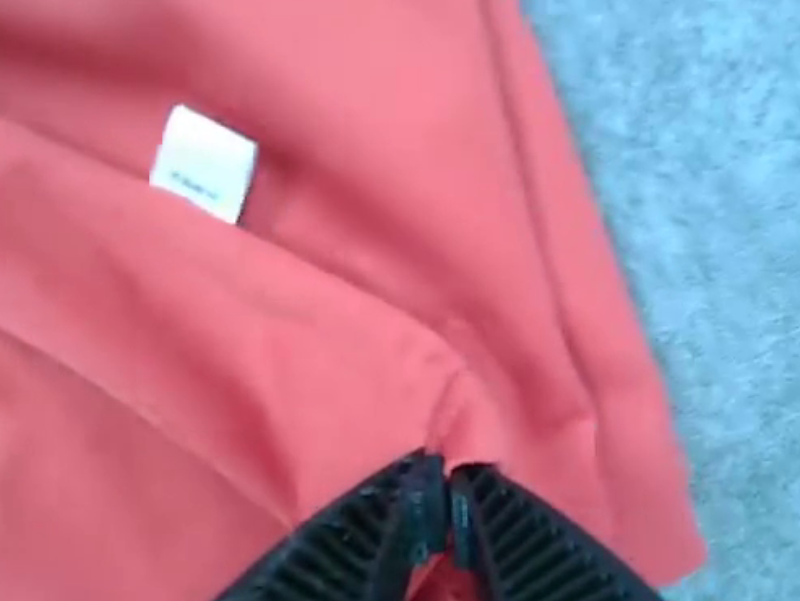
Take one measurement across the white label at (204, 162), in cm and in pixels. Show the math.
True span ≈ 1.6 cm
Edges: (186, 200), (224, 125)
Span in the image = sqrt((224 - 186)^2 + (200 - 125)^2) = 84 px
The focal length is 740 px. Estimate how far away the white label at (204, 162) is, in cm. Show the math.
Depth = focal length * true span / span in the image = 740 * 1.6 / 84 = 14.1 cm
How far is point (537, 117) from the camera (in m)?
0.139
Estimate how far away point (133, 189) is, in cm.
13.5
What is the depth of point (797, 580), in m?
0.195
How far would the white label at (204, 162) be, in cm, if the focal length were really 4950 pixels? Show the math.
Depth = focal length * true span / span in the image = 4950 * 1.6 / 84 = 94.3 cm
